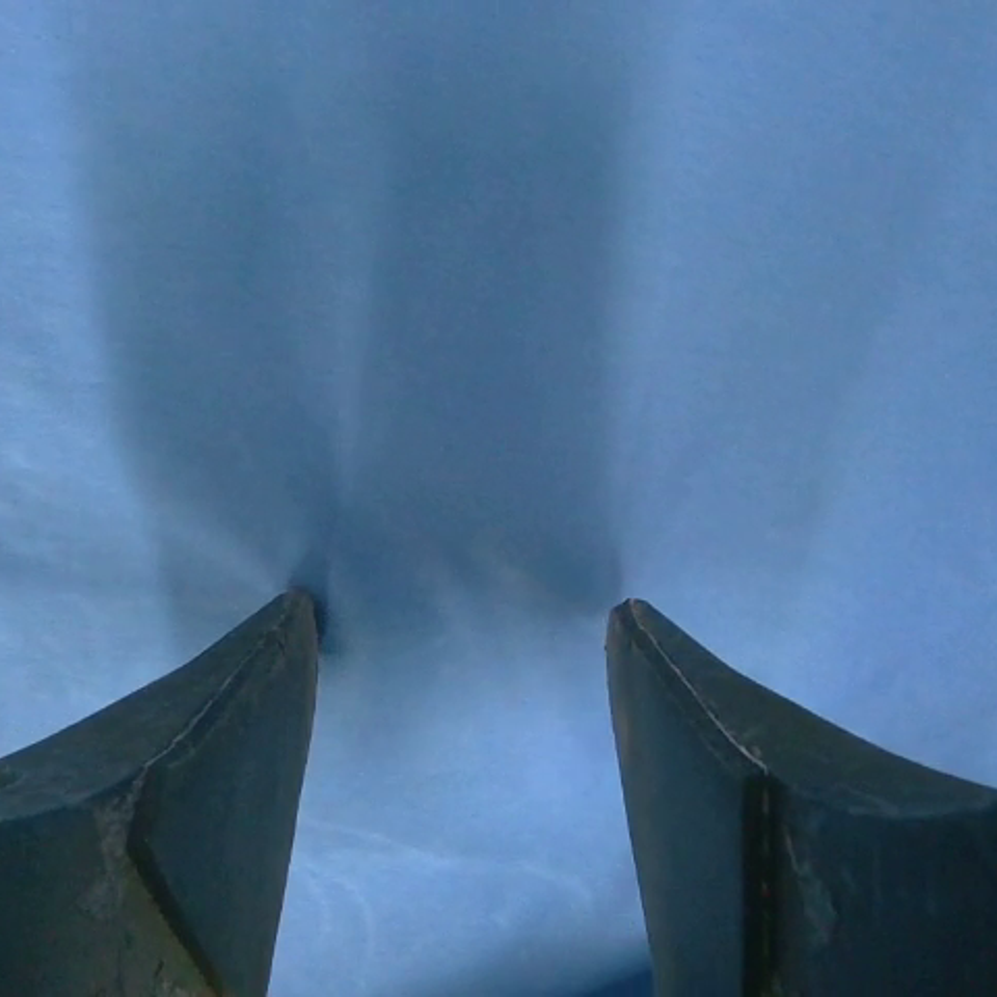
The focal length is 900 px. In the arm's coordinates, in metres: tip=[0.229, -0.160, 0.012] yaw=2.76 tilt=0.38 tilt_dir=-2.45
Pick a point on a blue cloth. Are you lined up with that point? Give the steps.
Blue cloth: at (509, 312)
Spot straight below the gripper: (457, 613)
Gap right in the picture ≈ 0.008 m
Gap up in the picture ≈ 0.052 m
Picture right, in the arm's axes = (cos(yaw), sin(yaw)) = (cos(2.76), sin(2.76)) = (-0.928, 0.372)
Picture up, in the arm's axes = (-sin(yaw), cos(yaw)) = (-0.372, -0.928)
Move = gap right × picture right + gap up × picture up = 0.008 × (-0.928, 0.372) + 0.052 × (-0.372, -0.928) = (-0.027, -0.045) m
Goal = tip + move = (0.229, -0.160) + (-0.027, -0.045) = (0.202, -0.205) m
Distance to move = √((-0.027)² + (-0.045)²) = 0.052 m
Lined up (within 0.02 m)? 0.052 ≥ 0.02, so no
